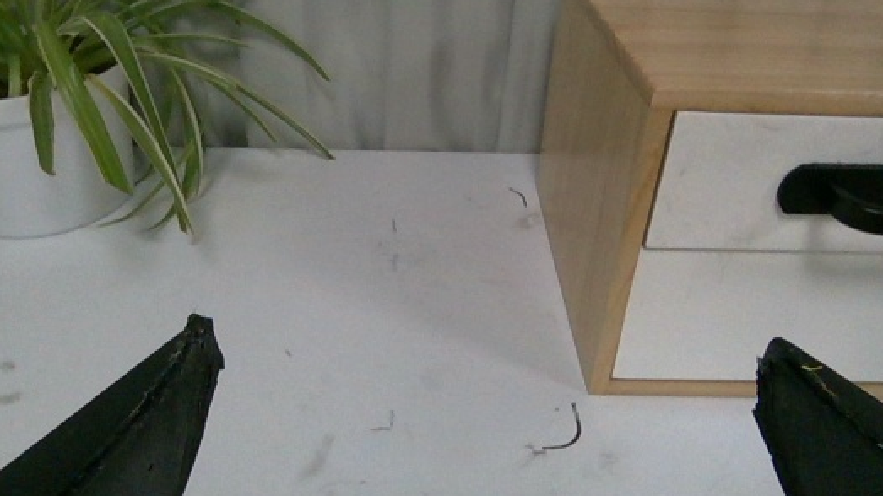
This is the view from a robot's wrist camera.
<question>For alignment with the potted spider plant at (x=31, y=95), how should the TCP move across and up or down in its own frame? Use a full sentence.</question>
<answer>The alignment correction needed for the potted spider plant at (x=31, y=95) in the end effector's frame is 25.7 cm to the left and 9.3 cm down.</answer>
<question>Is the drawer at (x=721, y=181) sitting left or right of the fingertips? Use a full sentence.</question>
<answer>In the photo, the drawer at (x=721, y=181) is found to the right of the gripper.</answer>
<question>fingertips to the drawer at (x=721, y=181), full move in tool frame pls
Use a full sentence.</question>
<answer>In the gripper's own frame, the offset from the fingertips to the drawer at (x=721, y=181) is 14.5 cm to the right, 9.6 cm down and 21.7 cm forward.</answer>
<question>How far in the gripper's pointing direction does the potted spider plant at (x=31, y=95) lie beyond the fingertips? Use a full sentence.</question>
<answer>Along where the gripper points, the separation between its tips and the potted spider plant at (x=31, y=95) is 32.7 cm.</answer>
